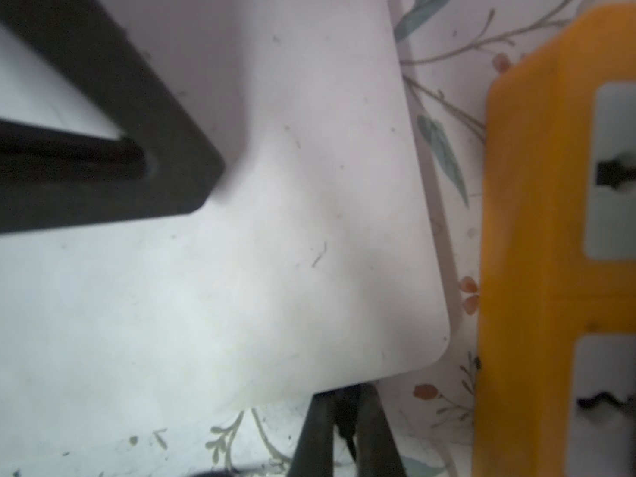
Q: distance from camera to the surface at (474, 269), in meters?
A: around 0.089 m
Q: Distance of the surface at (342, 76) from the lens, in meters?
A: around 0.074 m
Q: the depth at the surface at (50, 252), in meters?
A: around 0.088 m
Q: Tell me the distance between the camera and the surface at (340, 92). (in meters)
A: around 0.074 m
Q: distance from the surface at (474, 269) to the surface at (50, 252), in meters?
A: around 0.124 m
